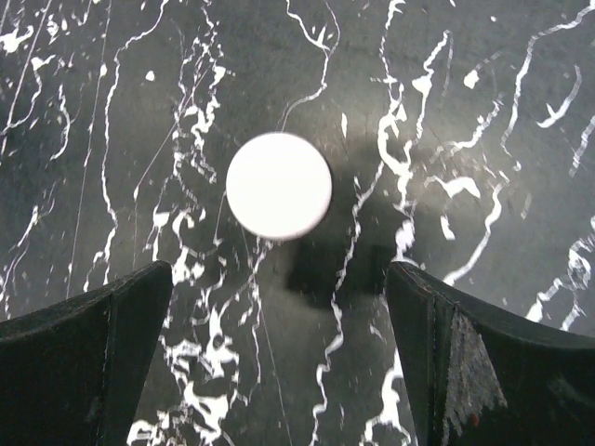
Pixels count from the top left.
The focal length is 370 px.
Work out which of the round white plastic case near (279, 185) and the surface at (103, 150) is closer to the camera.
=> round white plastic case near (279, 185)
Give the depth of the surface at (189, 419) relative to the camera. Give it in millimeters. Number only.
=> 214
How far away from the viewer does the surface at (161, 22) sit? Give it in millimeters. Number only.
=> 181
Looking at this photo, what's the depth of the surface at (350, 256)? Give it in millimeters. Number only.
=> 184
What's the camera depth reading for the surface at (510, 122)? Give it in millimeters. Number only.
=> 163
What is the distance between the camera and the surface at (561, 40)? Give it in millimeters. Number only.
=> 155
